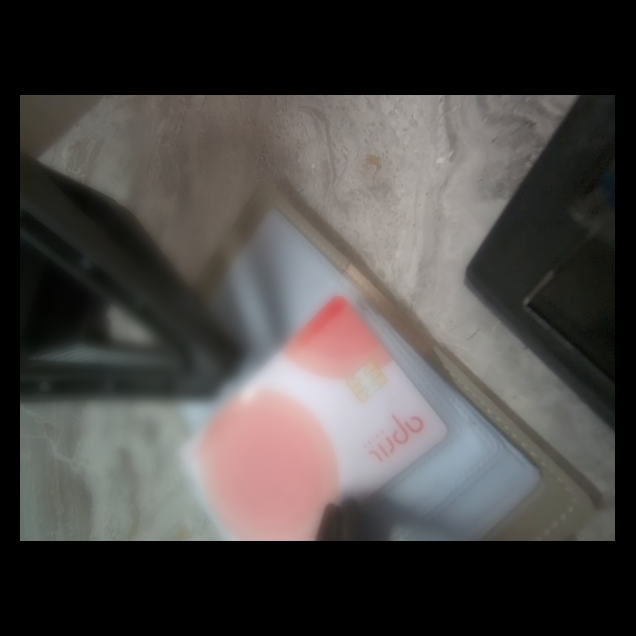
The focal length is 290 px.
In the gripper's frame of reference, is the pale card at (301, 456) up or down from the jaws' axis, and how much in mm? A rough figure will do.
Offset is 12 millimetres up.

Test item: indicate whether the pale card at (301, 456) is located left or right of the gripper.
It's left for the pale card at (301, 456).

